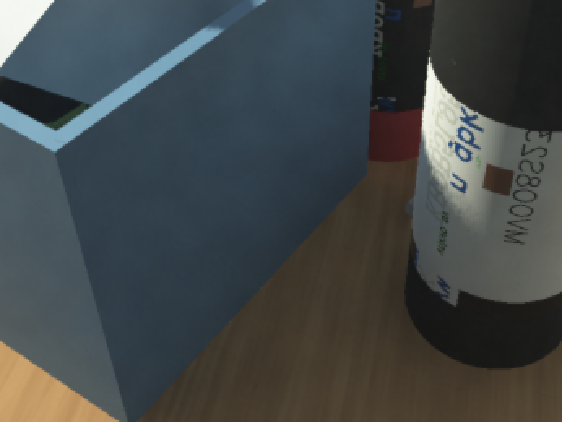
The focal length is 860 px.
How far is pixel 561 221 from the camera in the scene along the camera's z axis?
13.54 inches

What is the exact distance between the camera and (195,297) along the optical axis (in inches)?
16.01

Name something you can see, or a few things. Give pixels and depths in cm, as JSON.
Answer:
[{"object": "bottle", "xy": [549, 12], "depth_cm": 27.1}]

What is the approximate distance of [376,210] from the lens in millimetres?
496

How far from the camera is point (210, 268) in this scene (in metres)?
0.41

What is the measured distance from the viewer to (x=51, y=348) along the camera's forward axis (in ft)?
1.33

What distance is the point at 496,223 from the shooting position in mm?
348

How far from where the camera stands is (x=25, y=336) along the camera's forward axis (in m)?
0.42
